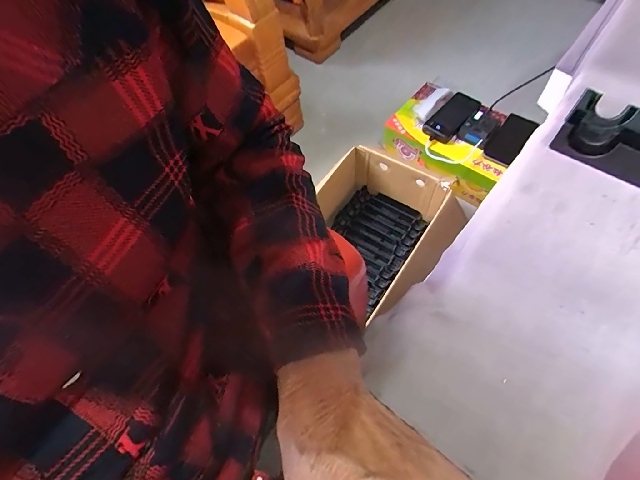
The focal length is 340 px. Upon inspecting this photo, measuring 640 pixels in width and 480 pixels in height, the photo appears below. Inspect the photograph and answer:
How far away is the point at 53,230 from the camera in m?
0.14

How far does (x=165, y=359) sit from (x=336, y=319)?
0.10 meters

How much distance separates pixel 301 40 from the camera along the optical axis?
4.254 feet

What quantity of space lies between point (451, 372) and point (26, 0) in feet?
0.92

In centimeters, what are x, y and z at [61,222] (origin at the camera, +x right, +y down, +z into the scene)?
(-10.7, -0.7, 14.2)

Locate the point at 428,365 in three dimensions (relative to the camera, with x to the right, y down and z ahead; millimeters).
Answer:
(75, 87, 237)

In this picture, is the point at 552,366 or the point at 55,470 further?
the point at 552,366

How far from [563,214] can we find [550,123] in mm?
111

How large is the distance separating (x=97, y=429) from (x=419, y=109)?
104.3 centimetres

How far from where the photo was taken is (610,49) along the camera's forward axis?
1.678 feet

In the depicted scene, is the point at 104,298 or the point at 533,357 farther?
the point at 533,357

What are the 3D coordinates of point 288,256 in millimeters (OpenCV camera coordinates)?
(-21, 11, 227)

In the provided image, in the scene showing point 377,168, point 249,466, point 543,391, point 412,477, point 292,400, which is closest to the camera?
point 412,477

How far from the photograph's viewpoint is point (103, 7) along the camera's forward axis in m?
0.14

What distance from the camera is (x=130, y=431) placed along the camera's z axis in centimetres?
18.1

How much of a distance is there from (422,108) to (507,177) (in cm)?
77.1

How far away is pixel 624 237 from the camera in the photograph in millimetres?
267

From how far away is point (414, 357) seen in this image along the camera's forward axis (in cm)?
24.5

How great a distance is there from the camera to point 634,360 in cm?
22.5

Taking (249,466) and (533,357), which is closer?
(533,357)

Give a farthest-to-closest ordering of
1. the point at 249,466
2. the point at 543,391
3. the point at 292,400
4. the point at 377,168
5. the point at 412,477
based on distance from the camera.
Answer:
1. the point at 377,168
2. the point at 249,466
3. the point at 543,391
4. the point at 292,400
5. the point at 412,477

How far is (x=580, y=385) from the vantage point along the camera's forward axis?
21.8 centimetres

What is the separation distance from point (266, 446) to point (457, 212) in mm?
620
